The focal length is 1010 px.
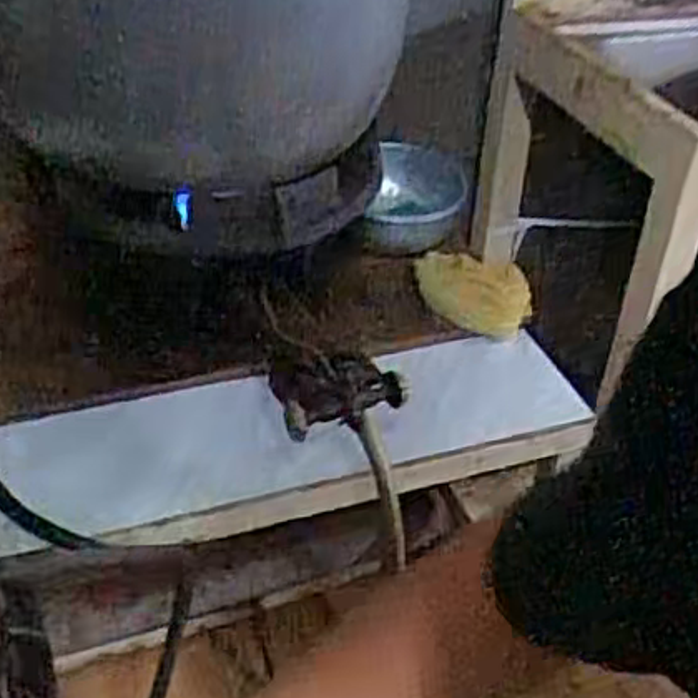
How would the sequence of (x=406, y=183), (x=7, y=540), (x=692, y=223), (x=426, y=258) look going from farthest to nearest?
(x=406, y=183) → (x=426, y=258) → (x=692, y=223) → (x=7, y=540)

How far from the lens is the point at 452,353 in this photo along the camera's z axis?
1.23 m

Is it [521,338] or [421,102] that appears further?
[421,102]

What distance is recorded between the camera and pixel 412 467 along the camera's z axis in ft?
3.57

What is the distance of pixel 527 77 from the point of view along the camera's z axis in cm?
158.6

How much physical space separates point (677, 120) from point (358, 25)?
0.39 meters

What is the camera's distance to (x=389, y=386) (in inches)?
39.96

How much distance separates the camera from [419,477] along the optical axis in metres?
1.09

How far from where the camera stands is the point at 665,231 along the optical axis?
121.4cm

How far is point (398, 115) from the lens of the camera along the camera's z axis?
4.745ft

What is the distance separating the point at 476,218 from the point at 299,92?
0.48 m

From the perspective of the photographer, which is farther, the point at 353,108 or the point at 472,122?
the point at 472,122

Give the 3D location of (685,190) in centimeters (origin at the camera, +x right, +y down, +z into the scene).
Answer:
(40.1, -18.9, 119.5)

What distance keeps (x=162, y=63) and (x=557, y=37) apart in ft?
2.24

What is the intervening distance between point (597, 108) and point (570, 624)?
664 mm

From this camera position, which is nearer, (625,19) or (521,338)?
(521,338)

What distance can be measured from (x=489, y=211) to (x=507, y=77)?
231 millimetres

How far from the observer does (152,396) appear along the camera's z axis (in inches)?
44.18

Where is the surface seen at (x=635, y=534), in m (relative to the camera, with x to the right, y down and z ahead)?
(0.334, 0.216, 1.151)

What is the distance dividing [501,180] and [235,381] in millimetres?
717

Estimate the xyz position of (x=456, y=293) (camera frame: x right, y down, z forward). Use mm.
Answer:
(137, -71, 1290)

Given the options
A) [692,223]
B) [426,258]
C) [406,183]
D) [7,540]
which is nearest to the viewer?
[7,540]

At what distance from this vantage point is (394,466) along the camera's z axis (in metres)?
1.08
